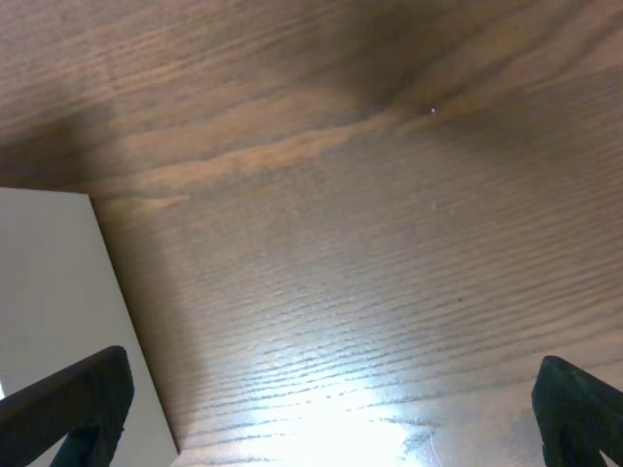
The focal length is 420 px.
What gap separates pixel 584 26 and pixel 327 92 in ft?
0.503

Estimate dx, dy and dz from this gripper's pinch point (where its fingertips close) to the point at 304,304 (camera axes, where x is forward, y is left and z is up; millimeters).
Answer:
(171, 8, -10)

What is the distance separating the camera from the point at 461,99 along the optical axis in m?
0.246

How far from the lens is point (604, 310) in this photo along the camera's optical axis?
0.236 metres

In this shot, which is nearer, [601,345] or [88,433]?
[88,433]

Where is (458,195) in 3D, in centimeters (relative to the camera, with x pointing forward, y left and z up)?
(24.8, -8.8, 2.3)

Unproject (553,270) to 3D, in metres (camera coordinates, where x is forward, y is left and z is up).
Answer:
(0.240, -0.142, -0.022)

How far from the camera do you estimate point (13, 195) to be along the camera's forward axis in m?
0.228

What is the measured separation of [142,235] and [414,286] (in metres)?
0.180

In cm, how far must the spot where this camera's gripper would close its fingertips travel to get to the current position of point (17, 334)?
17.3

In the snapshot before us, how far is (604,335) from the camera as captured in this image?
23.6 centimetres

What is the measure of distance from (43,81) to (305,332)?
0.806ft

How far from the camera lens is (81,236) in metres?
0.265

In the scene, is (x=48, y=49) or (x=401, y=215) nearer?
(x=401, y=215)

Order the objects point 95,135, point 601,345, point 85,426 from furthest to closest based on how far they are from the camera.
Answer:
point 95,135 → point 601,345 → point 85,426

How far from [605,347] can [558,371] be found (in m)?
0.197

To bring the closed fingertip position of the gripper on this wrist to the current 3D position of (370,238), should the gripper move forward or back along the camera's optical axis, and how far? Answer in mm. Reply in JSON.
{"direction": "forward", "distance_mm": 163}

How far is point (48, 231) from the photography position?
0.241m

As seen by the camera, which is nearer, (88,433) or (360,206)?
(88,433)

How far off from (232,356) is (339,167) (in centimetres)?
13.8

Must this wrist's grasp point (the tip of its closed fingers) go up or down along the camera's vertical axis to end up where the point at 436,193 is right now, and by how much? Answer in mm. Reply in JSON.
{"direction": "up", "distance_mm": 58}

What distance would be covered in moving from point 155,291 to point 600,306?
27.5 cm

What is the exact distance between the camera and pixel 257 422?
0.895 ft

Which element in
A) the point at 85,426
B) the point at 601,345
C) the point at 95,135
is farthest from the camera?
the point at 95,135

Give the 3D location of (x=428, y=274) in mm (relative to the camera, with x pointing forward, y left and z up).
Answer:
(252, -71, -25)

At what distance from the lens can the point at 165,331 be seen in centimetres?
28.2

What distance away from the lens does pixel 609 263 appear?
235 mm
